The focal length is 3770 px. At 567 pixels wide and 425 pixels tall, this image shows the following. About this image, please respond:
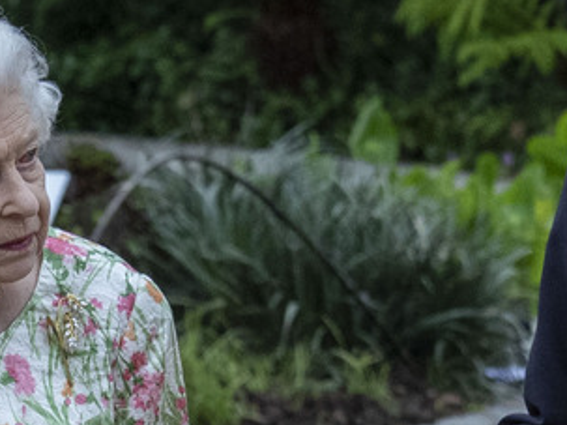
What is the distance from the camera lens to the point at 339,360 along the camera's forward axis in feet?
44.8

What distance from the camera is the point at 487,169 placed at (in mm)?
16916

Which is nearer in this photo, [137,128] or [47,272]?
[47,272]

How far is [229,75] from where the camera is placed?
77.5ft

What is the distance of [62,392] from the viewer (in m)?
5.36

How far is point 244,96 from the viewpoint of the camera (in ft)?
78.5

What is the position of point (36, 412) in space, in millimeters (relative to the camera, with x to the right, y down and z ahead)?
(-347, 281, 5310)

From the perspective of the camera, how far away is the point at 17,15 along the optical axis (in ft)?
81.9

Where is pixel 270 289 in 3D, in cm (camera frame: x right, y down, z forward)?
(-5, 28, 1400)

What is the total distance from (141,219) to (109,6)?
10036mm

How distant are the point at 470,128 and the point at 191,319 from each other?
27.0 ft

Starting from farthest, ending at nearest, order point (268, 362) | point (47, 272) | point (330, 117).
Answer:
1. point (330, 117)
2. point (268, 362)
3. point (47, 272)

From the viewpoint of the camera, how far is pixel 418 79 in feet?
76.1

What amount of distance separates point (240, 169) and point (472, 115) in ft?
21.8

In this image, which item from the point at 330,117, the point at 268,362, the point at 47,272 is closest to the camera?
the point at 47,272

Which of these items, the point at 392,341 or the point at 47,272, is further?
the point at 392,341

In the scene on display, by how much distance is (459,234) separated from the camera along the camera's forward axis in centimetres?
1469

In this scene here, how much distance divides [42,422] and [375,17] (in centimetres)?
1817

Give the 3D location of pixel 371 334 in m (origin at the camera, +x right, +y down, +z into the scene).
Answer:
(0.32, 0.45, 13.92)

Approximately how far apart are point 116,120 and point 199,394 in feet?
41.6

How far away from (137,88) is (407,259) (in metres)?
11.1

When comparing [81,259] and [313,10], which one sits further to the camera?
[313,10]

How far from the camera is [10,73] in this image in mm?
5236
